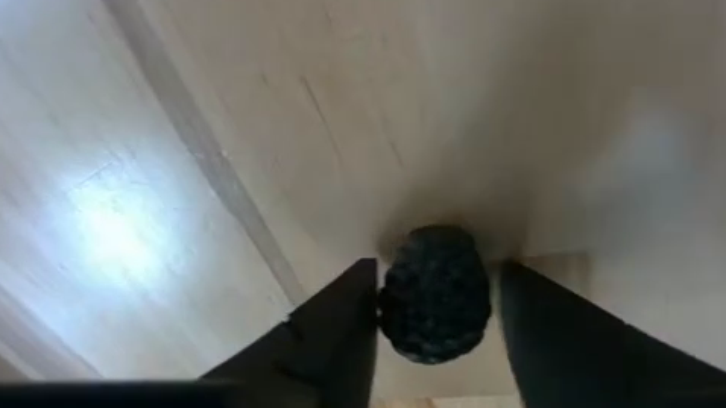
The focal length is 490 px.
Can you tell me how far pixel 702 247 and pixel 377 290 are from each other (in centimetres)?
6.3

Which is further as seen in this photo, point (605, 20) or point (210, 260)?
point (210, 260)

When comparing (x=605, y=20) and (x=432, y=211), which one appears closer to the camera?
(x=605, y=20)

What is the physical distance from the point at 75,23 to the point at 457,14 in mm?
65

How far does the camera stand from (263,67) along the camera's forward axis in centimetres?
8.4

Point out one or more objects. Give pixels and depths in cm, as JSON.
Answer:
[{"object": "dark brown bumpy toy berry", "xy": [435, 293], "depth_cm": 9.1}]

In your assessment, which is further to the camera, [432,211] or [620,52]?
[432,211]

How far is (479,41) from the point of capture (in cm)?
7.4

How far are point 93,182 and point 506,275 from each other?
90 millimetres

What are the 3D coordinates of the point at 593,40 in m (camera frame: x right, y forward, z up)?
(0.034, 0.070, 0.024)

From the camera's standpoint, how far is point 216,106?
91 millimetres

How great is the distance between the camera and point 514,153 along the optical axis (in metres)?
0.085

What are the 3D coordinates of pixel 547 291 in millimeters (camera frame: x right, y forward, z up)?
(32, 85, -15)

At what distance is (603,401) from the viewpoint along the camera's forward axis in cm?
6.2

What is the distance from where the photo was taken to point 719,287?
0.095m

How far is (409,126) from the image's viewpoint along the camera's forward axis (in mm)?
86

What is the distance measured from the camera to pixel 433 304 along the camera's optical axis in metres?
0.091
